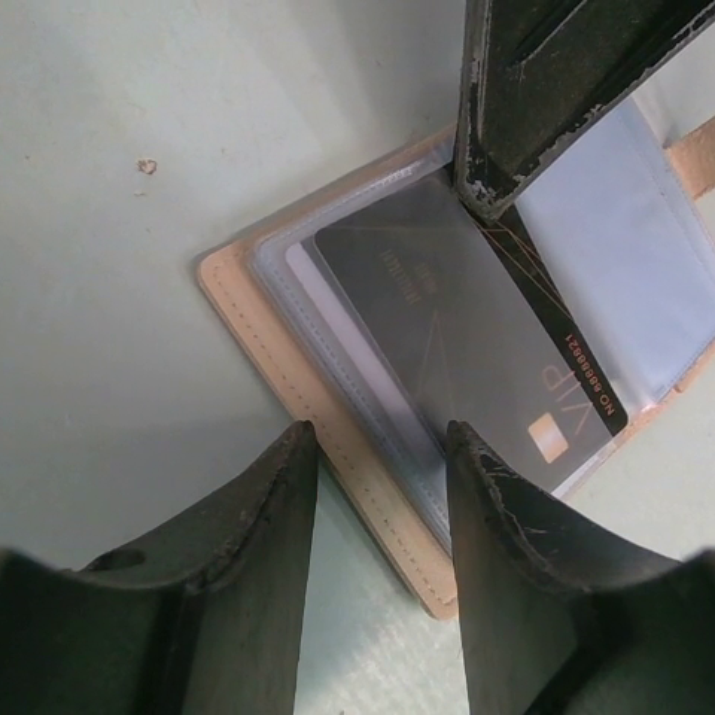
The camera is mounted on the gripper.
Which side border of the image, left or right, has more space between it and the black VIP card at (487, 356)?
=> left
Taking min over x of the image's centre point and the black VIP card at (487, 356), which would be picked, the object or the centre?
=> the centre
